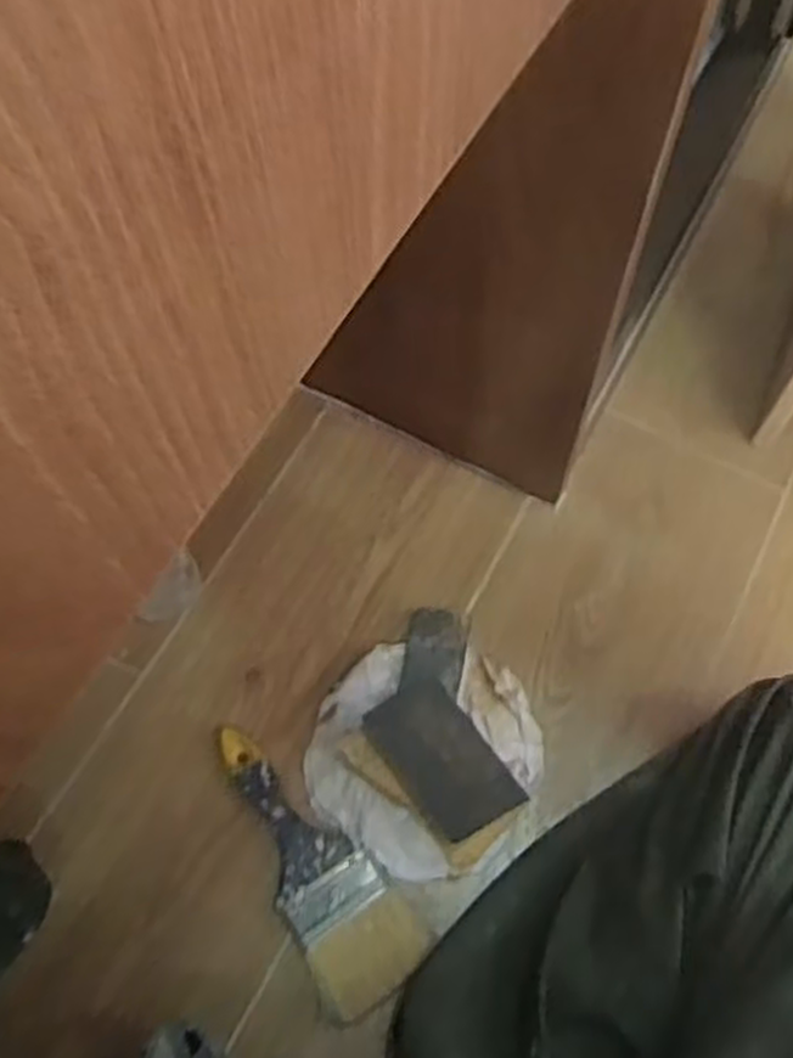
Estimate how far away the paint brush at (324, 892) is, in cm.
70.1
